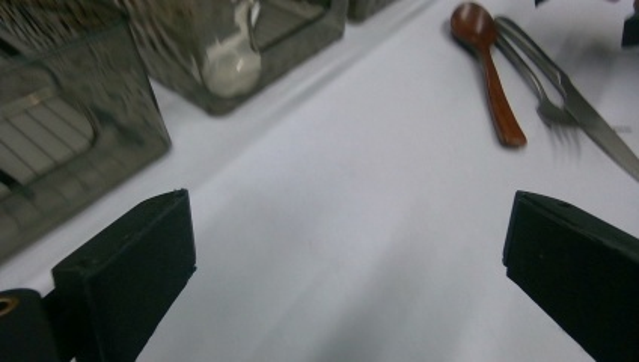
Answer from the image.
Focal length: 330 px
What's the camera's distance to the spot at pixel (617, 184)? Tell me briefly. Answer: About 20.4 centimeters.
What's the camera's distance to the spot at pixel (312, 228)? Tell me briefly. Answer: About 16.8 centimeters.
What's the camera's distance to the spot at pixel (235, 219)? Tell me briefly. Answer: About 16.8 centimeters.
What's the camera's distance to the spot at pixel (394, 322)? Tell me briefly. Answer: About 14.3 centimeters.
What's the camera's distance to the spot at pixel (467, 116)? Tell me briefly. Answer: About 23.4 centimeters.
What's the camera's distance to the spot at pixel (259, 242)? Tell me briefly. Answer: About 16.2 centimeters.
